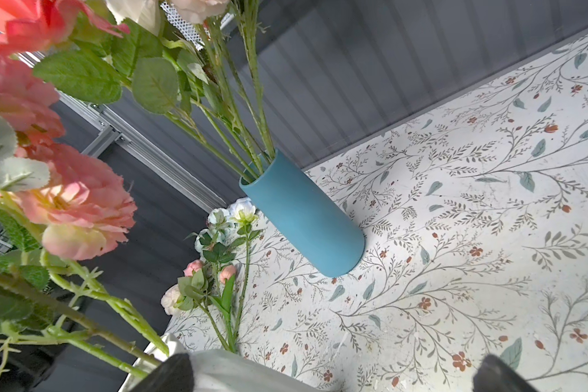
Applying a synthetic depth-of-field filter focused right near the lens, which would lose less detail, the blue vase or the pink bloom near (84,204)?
the pink bloom

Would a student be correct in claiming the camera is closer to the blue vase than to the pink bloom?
no

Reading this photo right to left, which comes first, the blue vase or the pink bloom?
the blue vase

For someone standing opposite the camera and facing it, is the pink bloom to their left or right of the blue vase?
right

